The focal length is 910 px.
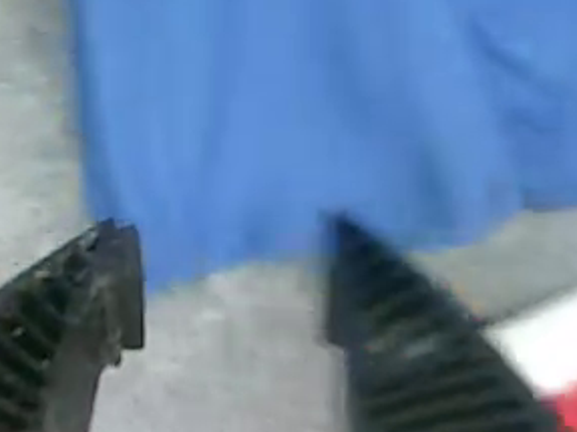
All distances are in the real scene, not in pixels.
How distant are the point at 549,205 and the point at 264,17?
0.091 metres

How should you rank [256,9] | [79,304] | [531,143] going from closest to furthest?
[79,304] → [256,9] → [531,143]

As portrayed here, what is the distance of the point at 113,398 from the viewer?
0.765ft

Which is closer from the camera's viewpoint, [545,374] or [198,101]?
[198,101]

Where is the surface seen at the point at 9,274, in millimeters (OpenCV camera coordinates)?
(-65, 14, 210)

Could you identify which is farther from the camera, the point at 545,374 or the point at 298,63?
the point at 545,374

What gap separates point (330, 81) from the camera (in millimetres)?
208

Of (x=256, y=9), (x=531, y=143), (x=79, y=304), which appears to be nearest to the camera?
(x=79, y=304)

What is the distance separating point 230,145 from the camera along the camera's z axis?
0.209 metres

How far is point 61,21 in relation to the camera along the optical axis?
0.611ft

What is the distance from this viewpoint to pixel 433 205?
223 mm

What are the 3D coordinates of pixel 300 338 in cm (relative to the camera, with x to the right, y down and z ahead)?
(0.3, 3.1, 23.8)

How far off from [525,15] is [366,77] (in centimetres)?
3.9

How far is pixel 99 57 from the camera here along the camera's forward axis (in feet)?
0.624

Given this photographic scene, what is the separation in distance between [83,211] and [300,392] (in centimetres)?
7.8

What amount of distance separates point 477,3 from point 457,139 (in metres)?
0.032

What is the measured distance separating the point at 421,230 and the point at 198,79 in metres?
0.067

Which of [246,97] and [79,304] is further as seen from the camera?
[246,97]

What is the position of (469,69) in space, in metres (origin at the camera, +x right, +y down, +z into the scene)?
(0.041, -0.034, 0.212)

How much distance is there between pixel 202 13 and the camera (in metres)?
0.193

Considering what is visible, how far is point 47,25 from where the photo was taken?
0.610 feet

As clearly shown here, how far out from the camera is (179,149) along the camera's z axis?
20.4cm

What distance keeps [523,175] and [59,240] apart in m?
0.114
